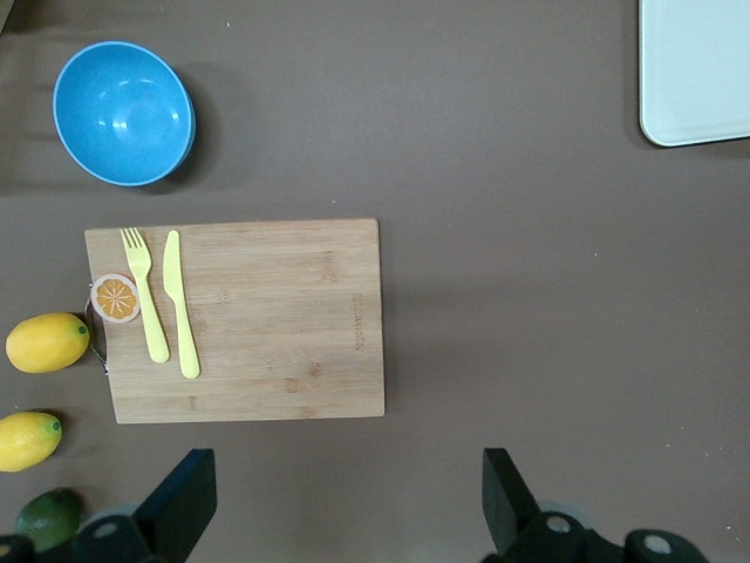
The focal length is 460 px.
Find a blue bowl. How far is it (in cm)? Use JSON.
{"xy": [123, 112], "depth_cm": 48.2}
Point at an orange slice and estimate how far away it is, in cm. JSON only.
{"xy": [115, 304], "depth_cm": 52.2}
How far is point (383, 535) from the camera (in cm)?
60.3
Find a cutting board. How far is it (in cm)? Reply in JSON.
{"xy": [283, 293], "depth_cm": 52.4}
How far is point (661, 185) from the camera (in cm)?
51.3
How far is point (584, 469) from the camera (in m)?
0.58
